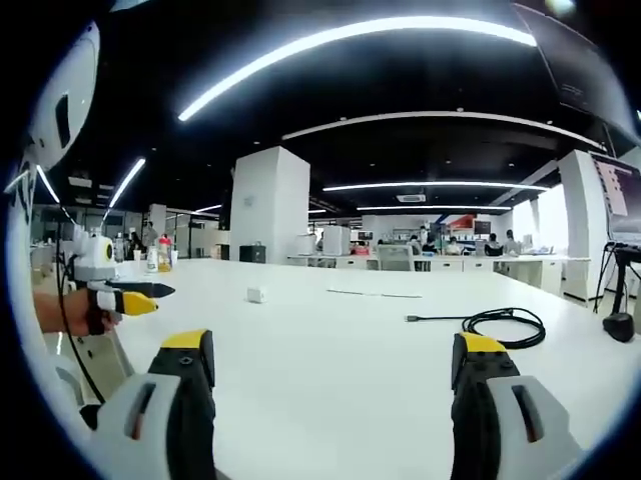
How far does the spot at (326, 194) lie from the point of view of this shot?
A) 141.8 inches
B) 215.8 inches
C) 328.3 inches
B
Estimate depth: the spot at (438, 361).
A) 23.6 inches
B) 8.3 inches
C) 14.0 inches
B
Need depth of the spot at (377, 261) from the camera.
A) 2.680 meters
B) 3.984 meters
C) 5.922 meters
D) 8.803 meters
A
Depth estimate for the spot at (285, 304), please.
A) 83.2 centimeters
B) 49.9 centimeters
B
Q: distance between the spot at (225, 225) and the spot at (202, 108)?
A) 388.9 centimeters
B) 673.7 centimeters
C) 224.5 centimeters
C
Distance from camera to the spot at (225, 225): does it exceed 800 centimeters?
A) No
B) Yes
A
